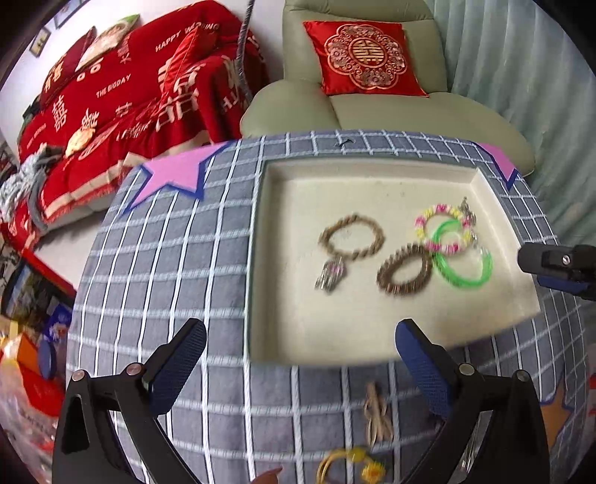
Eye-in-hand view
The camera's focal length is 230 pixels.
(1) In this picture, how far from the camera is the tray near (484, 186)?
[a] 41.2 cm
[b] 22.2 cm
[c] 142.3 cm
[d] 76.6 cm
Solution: [b]
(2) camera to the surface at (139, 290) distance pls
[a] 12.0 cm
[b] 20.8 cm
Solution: [b]
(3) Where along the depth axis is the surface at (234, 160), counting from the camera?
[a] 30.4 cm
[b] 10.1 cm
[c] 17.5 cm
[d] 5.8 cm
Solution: [a]
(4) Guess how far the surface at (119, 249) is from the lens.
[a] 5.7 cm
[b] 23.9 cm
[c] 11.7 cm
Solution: [b]
